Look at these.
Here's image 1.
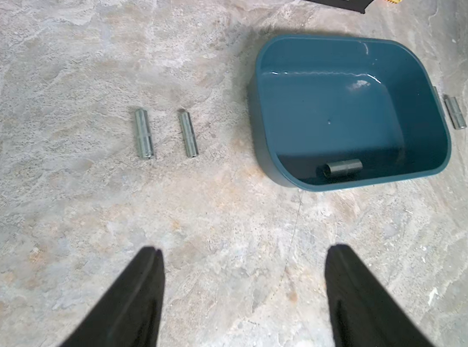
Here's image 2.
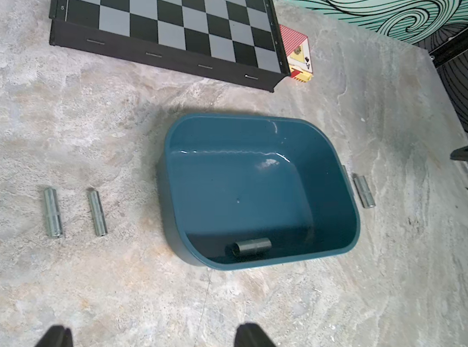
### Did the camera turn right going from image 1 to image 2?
Yes

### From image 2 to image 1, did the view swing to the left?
Yes

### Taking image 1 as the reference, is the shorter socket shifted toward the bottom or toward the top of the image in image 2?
Toward the bottom

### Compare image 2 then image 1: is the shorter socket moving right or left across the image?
Right

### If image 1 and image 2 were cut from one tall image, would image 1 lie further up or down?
Down

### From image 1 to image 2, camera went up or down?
Up

